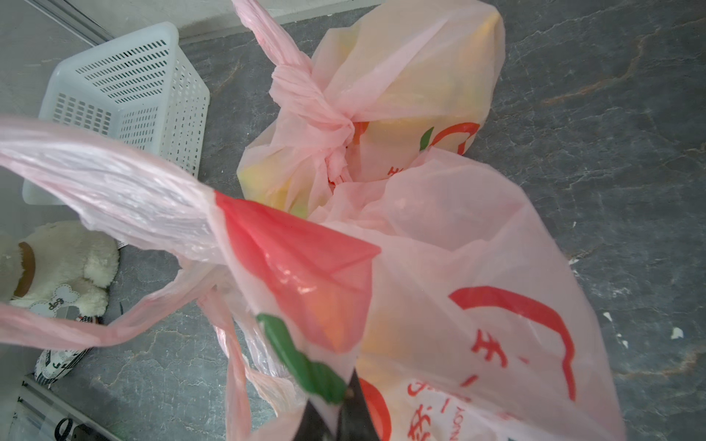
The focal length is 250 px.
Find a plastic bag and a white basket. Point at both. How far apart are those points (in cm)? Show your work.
Plastic bag: at (391, 92), depth ~ 18.9 cm
White basket: at (128, 90), depth ~ 49.3 cm
Gap in the image plane ~ 48.4 cm
Depth gap = 49.3 - 18.9 = 30.4 cm
Distance = sqrt(gap in the image plane**2 + depth gap**2) = sqrt(48.4**2 + 30.4**2) = 57.2 cm
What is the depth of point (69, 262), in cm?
41.8
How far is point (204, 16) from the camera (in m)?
0.483
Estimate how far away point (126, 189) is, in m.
0.074
